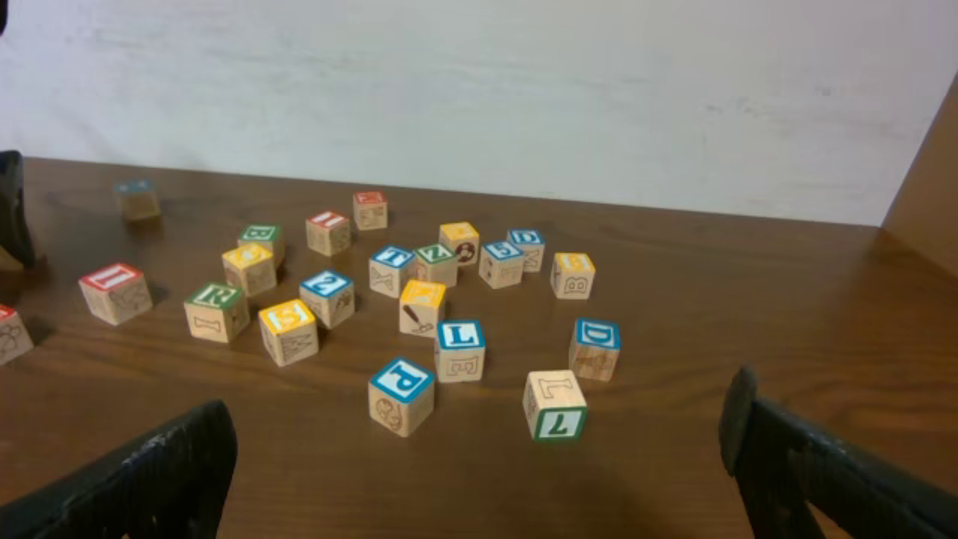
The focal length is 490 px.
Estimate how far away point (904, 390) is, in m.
0.367
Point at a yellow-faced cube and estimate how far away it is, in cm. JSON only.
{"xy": [288, 321], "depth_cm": 33.0}
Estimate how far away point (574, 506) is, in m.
0.263
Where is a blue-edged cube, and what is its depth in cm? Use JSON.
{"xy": [460, 342], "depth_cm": 32.3}
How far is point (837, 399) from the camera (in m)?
0.353
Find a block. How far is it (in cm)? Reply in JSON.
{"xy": [404, 382], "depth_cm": 28.6}
